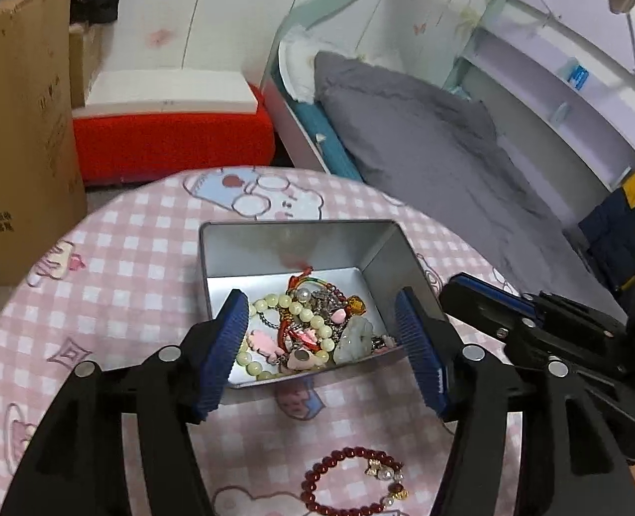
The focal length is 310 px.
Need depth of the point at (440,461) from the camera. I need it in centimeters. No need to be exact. 19 cm.
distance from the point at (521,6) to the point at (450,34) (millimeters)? The distance is about 518 mm.
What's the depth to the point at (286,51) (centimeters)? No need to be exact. It's roughly 103 cm from the lens.
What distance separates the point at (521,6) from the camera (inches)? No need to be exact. Depth: 39 in.
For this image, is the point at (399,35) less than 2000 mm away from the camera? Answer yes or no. yes
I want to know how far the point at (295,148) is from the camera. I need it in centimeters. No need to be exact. 102 cm or so.
